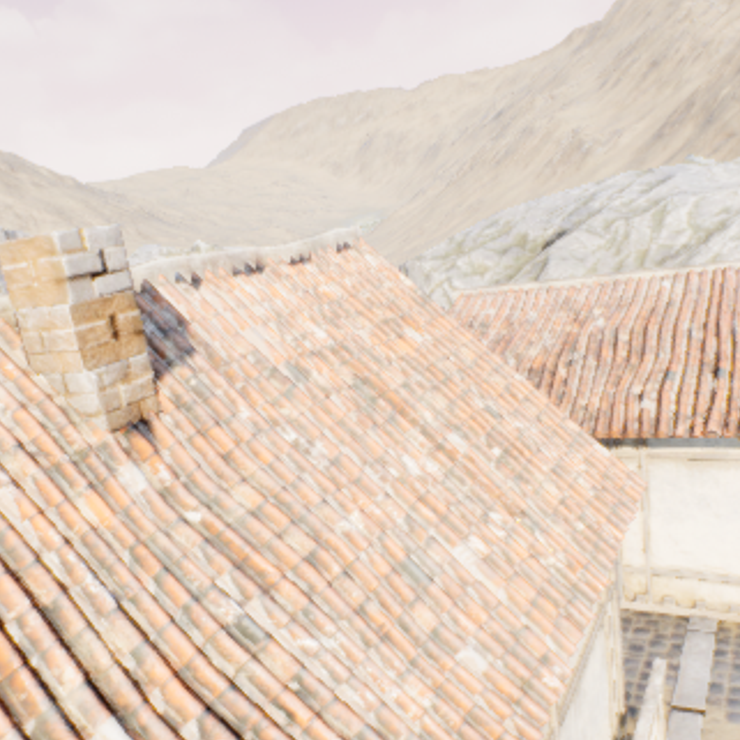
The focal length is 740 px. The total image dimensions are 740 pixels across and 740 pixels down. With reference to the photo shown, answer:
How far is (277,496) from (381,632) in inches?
43.0

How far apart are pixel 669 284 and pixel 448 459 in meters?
7.61

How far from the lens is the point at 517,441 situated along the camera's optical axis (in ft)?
23.1

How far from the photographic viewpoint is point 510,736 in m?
4.24

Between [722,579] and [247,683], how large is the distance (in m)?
8.60

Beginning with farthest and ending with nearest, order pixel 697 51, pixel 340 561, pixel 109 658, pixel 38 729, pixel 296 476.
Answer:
pixel 697 51
pixel 296 476
pixel 340 561
pixel 109 658
pixel 38 729

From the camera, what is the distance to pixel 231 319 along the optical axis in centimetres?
606

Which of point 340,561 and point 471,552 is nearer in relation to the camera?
point 340,561

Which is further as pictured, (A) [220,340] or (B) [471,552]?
(A) [220,340]

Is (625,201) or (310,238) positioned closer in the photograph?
(310,238)

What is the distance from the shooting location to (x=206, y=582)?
3.92 m

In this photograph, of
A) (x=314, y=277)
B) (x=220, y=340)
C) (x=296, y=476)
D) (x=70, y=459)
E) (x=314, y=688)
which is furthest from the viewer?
(x=314, y=277)

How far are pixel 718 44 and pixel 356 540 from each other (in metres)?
89.4

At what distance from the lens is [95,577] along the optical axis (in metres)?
3.59

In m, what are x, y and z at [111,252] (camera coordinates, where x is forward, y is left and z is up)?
(4.47, 1.58, 0.70)

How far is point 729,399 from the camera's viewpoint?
9.31m

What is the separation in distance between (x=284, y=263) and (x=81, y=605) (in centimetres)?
441

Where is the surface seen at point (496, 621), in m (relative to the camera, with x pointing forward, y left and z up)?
(5.00, -0.86, -1.74)

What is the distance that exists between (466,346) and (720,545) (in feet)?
16.4

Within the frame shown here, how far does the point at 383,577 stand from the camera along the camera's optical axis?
4.75 m

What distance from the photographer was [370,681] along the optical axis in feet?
13.3

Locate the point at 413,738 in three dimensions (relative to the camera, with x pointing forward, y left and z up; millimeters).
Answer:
(3867, -232, -2006)

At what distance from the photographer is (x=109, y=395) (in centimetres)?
440
